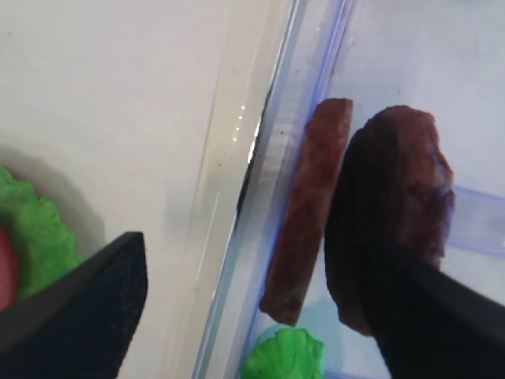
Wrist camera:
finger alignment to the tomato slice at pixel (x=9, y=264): 0.11 m left, 0.04 m down
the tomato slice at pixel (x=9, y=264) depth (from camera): 0.18 m
